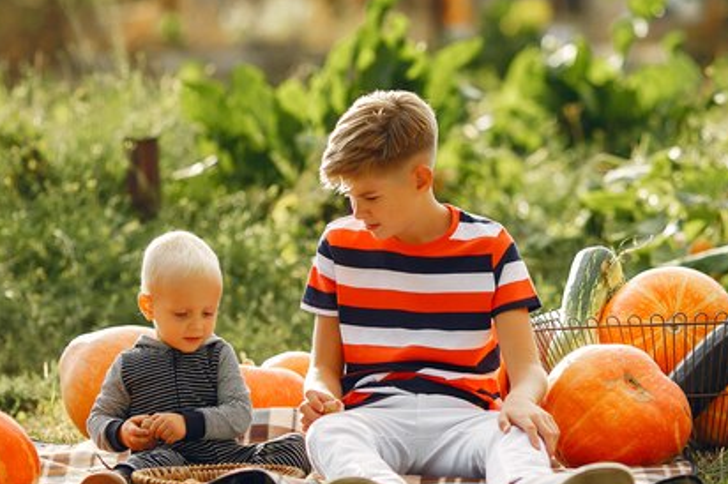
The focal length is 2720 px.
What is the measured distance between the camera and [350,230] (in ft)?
24.8

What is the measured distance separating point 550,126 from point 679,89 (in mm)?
798

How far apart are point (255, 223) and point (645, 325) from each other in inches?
212

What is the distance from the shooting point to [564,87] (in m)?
16.3

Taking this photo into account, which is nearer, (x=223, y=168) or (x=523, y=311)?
(x=523, y=311)

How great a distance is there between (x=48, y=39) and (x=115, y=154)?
61.1ft

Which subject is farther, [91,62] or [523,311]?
[91,62]

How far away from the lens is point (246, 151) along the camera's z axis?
13653 mm

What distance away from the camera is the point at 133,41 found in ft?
117

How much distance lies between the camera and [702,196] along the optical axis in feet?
38.1

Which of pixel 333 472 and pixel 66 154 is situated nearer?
pixel 333 472

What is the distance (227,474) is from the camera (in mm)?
6530

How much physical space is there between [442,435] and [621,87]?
889 cm

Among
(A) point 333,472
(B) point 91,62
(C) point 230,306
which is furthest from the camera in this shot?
(B) point 91,62

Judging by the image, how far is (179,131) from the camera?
14.2 meters

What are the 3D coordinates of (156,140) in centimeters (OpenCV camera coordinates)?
(-98, -48, 1283)

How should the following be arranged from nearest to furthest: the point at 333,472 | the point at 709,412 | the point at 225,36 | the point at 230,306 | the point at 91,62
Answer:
the point at 333,472 → the point at 709,412 → the point at 230,306 → the point at 91,62 → the point at 225,36

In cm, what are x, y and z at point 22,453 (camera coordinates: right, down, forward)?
(-90, 56, 719)

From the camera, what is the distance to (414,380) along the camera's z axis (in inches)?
290

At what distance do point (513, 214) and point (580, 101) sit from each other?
2.79 metres

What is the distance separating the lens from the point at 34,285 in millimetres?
11870

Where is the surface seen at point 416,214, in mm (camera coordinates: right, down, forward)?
(141, -74, 7344)

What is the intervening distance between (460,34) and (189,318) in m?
29.2
